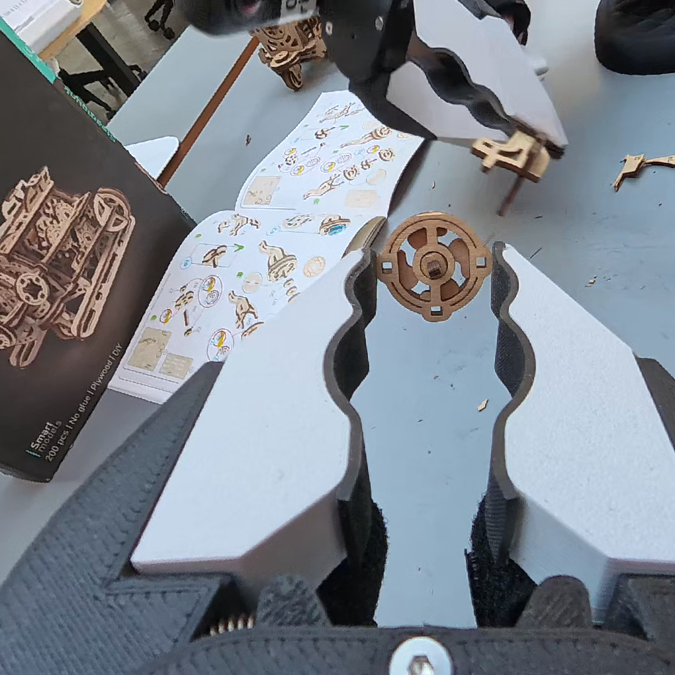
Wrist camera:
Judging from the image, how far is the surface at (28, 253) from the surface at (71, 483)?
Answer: 130 millimetres
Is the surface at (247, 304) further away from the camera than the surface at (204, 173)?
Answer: no
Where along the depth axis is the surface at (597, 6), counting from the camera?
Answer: 367 millimetres
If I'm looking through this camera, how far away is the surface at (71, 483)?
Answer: 339 millimetres
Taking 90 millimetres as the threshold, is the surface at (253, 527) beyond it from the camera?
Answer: no
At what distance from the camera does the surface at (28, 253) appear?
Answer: 330 millimetres
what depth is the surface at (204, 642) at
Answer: 58 millimetres
